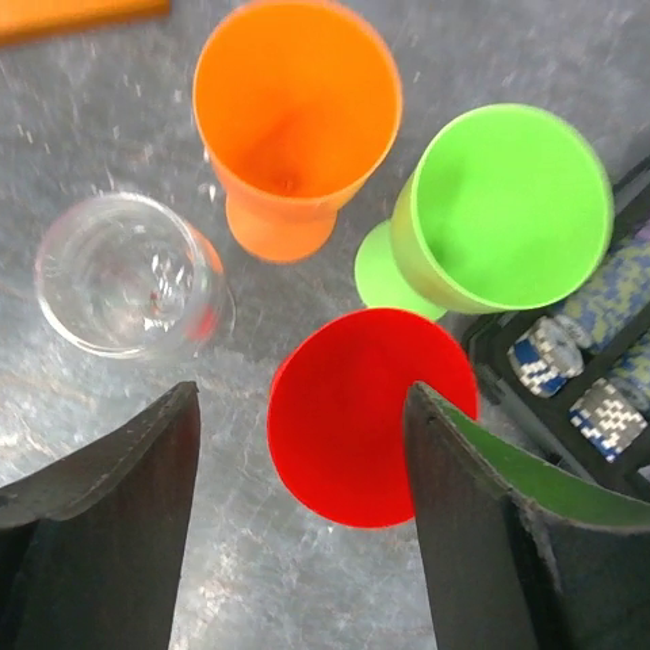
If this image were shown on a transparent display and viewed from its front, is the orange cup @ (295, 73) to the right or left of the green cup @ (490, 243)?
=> Left.
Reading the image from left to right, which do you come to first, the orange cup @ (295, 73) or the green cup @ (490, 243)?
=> The orange cup.
